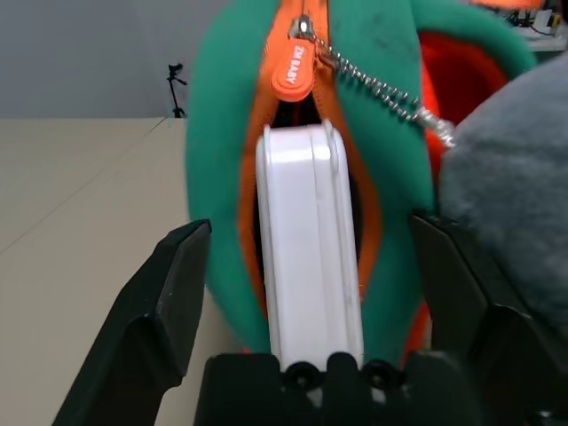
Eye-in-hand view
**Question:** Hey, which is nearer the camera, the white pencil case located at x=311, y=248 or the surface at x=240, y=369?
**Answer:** surface at x=240, y=369

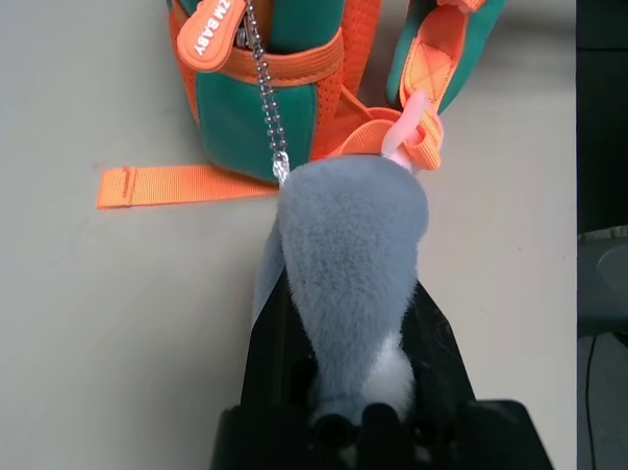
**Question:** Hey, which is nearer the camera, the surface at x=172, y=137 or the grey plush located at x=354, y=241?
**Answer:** grey plush located at x=354, y=241

